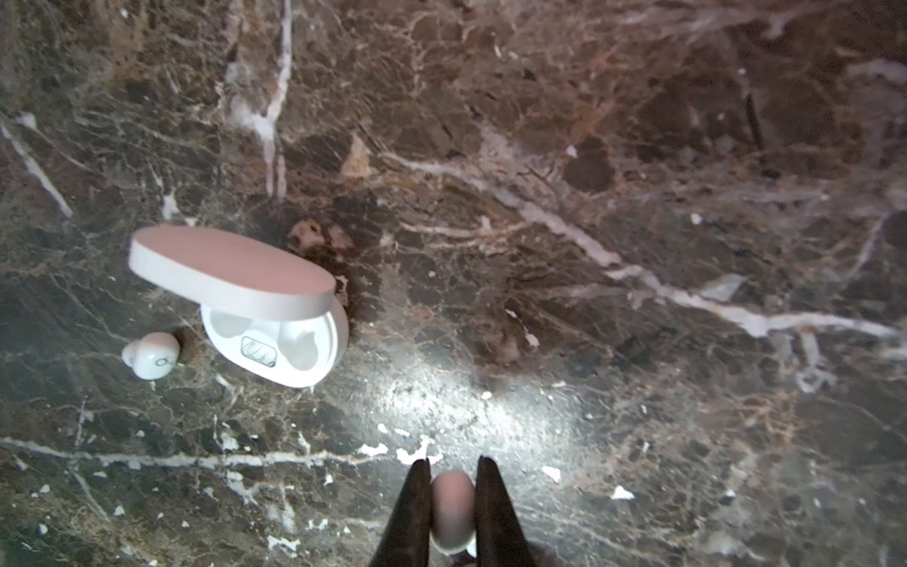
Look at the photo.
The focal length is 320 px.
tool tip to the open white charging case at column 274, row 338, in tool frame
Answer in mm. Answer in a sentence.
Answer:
The end effector reaches the open white charging case at column 274, row 338 with its fingertips after moving 66 mm left, 18 mm up and 41 mm forward.
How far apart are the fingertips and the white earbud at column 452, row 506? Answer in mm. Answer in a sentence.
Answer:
From the end effector fingertips to the white earbud at column 452, row 506 it is 9 mm.
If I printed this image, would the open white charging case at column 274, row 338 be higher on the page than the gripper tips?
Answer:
Yes.
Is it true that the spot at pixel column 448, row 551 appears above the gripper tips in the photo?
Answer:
No.
